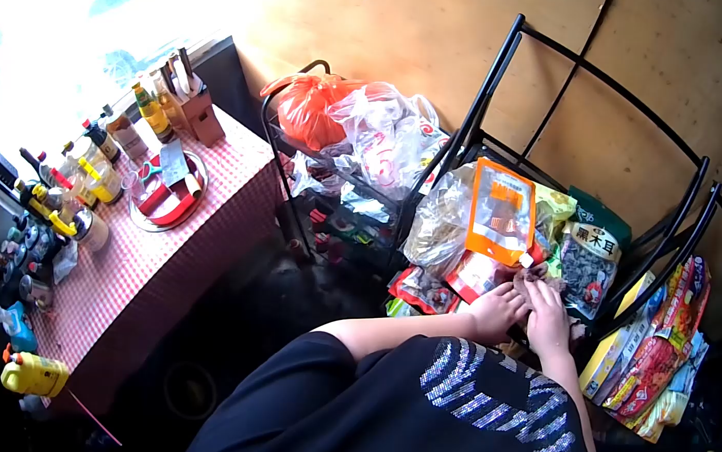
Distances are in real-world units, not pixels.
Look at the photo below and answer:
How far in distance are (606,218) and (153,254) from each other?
113.8 cm

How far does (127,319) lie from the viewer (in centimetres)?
70.7

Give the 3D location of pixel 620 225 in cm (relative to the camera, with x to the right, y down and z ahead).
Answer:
(58.1, 0.9, 53.2)

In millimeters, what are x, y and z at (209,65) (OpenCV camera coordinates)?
(-652, -693, 1131)

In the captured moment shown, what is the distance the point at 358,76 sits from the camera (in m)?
0.835

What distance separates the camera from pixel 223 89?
1.197 meters

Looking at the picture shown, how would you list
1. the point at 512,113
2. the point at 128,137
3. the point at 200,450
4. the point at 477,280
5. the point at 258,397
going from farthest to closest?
the point at 128,137 → the point at 512,113 → the point at 477,280 → the point at 258,397 → the point at 200,450

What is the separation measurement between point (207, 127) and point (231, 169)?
0.537ft

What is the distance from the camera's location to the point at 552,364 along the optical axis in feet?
1.372

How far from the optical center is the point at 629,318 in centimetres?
48.7

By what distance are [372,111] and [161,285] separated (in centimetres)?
73.1

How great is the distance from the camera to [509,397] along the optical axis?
27.6 cm

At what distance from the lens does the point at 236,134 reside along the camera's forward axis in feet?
3.027

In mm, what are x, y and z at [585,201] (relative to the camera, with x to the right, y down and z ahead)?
(492, -46, 565)

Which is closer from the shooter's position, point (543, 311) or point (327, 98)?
point (543, 311)

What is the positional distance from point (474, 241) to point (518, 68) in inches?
14.50

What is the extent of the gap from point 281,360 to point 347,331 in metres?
0.122

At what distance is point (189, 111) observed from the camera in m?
0.769

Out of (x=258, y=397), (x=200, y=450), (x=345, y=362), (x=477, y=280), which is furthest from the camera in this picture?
(x=477, y=280)

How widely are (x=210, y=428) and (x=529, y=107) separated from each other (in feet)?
2.482

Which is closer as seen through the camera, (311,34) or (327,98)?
(327,98)

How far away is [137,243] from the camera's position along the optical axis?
0.750 m

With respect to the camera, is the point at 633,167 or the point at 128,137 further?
the point at 128,137
